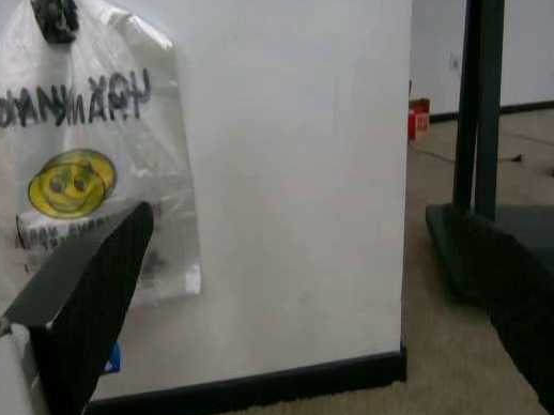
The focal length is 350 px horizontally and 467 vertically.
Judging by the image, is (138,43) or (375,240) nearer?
(138,43)

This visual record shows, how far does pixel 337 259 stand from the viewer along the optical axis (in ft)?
1.97

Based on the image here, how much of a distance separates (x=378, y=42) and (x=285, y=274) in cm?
31.4

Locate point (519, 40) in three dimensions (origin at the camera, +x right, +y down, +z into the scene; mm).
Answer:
(1808, -938, 2653)

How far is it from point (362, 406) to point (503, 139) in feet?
6.77

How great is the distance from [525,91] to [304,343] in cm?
293.4

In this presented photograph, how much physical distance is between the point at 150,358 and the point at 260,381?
19.8cm

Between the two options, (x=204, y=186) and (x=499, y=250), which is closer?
(x=499, y=250)

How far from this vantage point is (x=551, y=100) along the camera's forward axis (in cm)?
276.7

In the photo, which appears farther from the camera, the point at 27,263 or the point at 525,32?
the point at 525,32

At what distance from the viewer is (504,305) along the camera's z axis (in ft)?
0.31

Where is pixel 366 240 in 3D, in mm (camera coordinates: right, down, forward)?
(152, 42, 602)

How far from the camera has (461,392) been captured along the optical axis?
64.7 centimetres

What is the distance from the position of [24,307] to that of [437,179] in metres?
1.80

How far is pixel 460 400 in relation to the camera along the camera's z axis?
0.63 m

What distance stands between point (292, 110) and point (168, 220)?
0.23 m

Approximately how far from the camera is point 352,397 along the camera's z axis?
0.65 m

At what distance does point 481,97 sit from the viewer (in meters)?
0.84

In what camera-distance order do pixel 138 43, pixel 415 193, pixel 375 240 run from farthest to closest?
pixel 415 193, pixel 375 240, pixel 138 43

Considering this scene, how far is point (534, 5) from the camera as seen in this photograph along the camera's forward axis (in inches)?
102.95

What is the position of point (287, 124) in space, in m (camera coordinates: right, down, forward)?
(0.015, -0.096, 0.540)

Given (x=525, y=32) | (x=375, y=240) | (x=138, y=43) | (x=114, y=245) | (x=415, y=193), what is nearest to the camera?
(x=114, y=245)

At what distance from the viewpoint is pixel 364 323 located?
63.8cm
